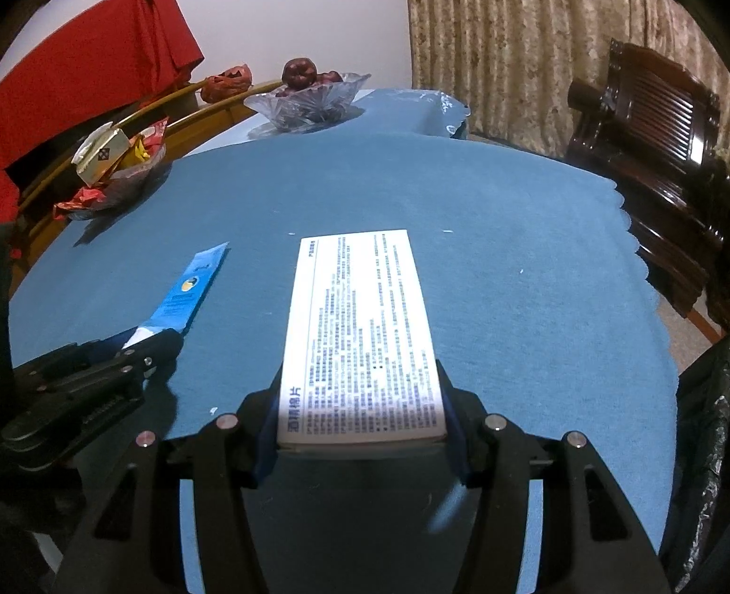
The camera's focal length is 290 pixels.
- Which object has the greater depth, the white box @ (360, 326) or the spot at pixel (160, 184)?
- the spot at pixel (160, 184)
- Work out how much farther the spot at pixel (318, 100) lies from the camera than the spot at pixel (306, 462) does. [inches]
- around 12 inches
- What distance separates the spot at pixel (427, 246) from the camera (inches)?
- around 8 inches
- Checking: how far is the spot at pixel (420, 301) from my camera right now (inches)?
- around 5 inches
